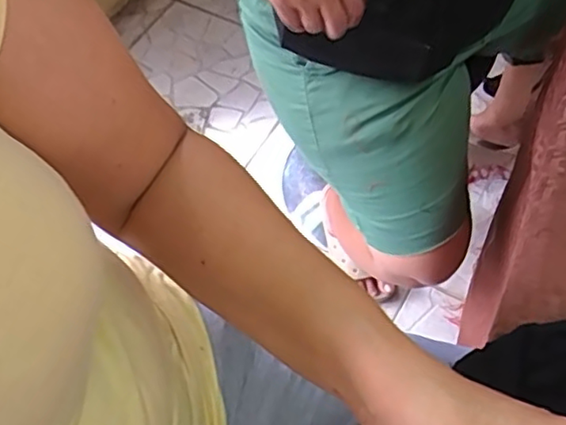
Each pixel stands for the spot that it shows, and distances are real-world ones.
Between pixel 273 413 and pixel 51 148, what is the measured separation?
0.980ft

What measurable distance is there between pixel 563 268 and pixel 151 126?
0.974 feet

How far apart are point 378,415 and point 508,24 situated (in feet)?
2.12

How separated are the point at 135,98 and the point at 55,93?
0.169 feet

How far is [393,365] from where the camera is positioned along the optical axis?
0.25 meters

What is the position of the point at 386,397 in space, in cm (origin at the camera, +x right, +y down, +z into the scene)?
(4.4, 7.7, 24.8)

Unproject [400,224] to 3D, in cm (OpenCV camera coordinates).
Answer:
(14.7, 1.6, 74.4)

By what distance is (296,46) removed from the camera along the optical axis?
2.116 feet

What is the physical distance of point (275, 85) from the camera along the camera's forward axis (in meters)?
0.77

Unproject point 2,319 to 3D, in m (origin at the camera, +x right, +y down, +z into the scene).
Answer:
(-0.107, 0.042, 0.250)

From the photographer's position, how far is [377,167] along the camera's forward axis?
0.72 m

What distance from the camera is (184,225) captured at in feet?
1.17

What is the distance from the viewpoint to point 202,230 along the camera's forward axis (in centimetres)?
34.9

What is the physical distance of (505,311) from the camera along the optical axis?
421 mm

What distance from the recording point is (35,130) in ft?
0.98

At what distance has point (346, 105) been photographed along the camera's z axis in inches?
27.65
